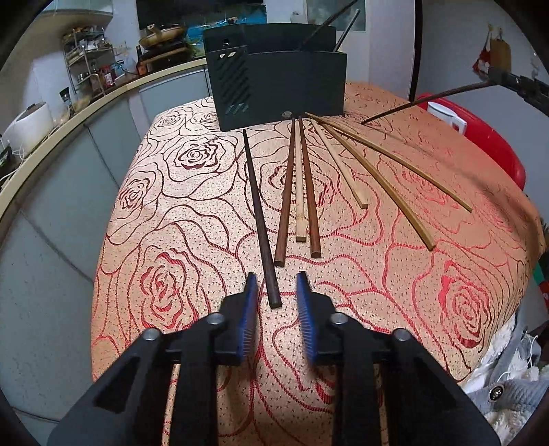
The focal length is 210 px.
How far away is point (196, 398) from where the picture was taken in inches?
1.53

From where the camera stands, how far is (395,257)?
13.5cm

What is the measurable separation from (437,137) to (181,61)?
1251 mm

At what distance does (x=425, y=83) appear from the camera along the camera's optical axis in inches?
54.13

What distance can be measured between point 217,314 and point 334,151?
20.9cm

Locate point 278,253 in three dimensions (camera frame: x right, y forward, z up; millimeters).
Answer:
(3, 142, -17)

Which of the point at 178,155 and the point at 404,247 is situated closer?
the point at 404,247

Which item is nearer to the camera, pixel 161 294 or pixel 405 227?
pixel 161 294

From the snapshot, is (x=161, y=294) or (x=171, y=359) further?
(x=161, y=294)

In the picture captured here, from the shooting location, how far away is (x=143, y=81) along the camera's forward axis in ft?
2.397

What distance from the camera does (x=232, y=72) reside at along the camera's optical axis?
223 millimetres

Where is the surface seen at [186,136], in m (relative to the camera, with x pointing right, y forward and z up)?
(-0.139, 0.294, 0.145)

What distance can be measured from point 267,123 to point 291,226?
21.1 cm

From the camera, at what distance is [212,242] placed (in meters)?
0.154

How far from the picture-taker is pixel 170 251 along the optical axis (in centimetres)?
15.2

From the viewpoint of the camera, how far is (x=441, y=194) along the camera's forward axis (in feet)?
0.574

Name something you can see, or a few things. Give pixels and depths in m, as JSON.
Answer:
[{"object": "dark chopstick", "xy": [259, 213], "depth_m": 0.169}, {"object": "holder", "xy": [278, 86], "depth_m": 0.254}, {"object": "cloth", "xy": [172, 240], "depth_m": 0.159}]
